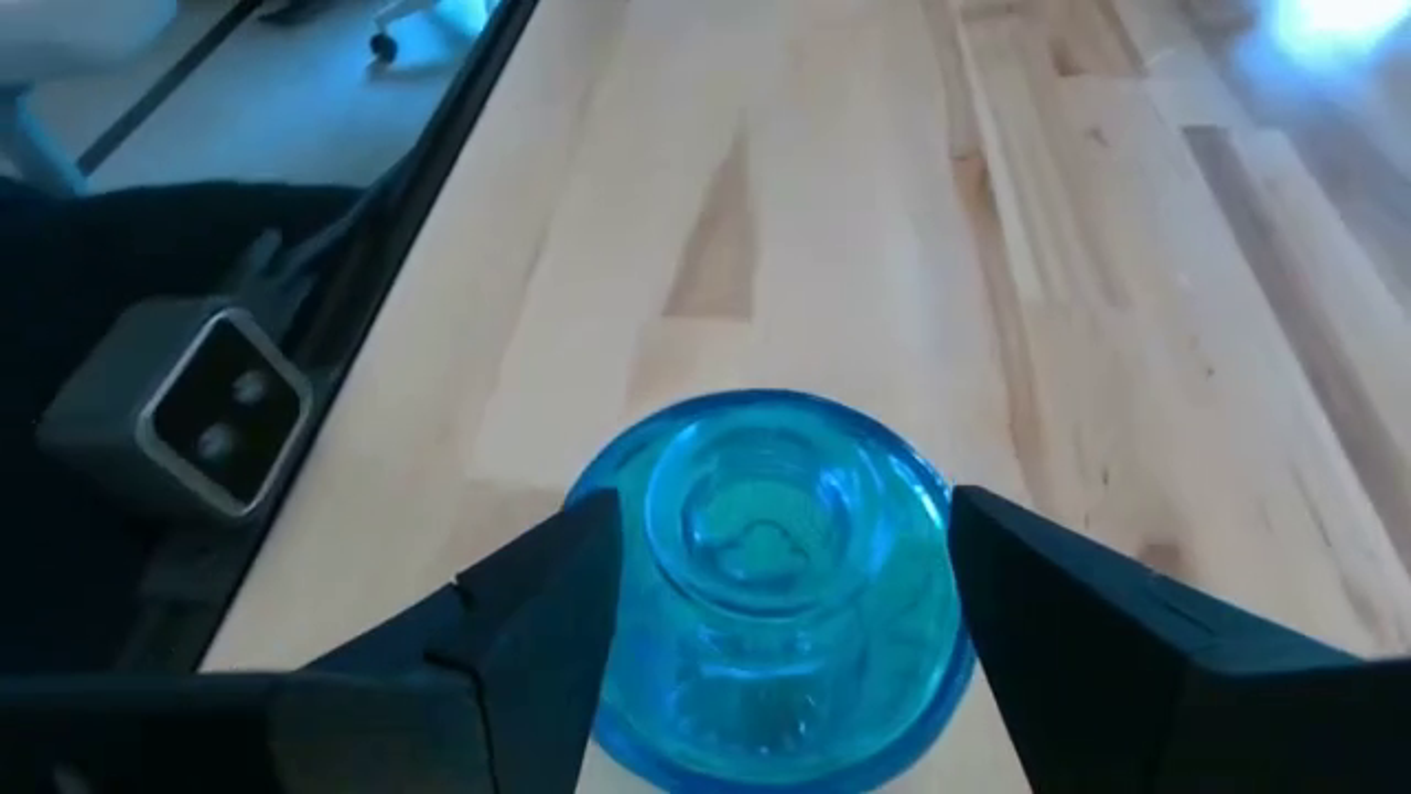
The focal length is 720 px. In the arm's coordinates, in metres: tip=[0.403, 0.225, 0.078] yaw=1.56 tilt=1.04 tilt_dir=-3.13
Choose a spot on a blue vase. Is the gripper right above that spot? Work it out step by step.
Blue vase: pixel (790, 662)
Going straight down, the gripper lands at: (785, 549)
Error right in the picture ≈ -0.001 m
Error up in the picture ≈ -0.018 m
Picture right, in the arm's axes = (cos(yaw), sin(yaw)) = (cos(1.56), sin(1.56)) = (0.011, 1.000)
Picture up, in the arm's axes = (-sin(yaw), cos(yaw)) = (-1.000, 0.011)
Move = error right * picture right + error up * picture up = -0.001 * (0.011, 1.000) + (-0.018) * (-1.000, 0.011) = (0.018, -0.001) m
New position = tip + move = (0.403, 0.225) + (0.018, -0.001) = (0.421, 0.224) m
Distance to move = sqrt(0.018^2 + (-0.001)^2) = 0.018 m
Lined up (within 0.02 m)? 0.018 < 0.02, so yes
